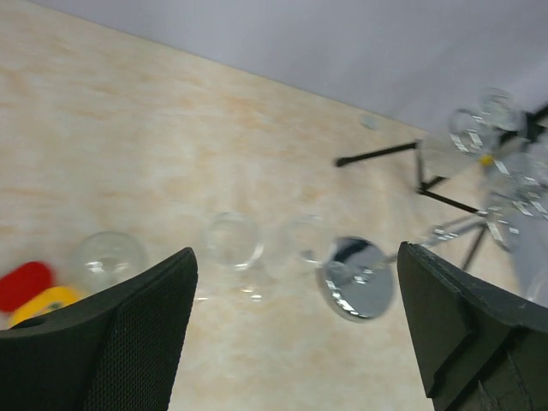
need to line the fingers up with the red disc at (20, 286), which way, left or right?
left
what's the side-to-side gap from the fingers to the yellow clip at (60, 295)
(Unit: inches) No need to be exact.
10 inches left
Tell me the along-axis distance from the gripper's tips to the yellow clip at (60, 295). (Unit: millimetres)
102 millimetres
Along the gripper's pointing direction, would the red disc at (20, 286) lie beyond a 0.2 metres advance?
no
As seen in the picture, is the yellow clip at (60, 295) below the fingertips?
yes
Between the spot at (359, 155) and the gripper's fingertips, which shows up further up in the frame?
the spot at (359, 155)
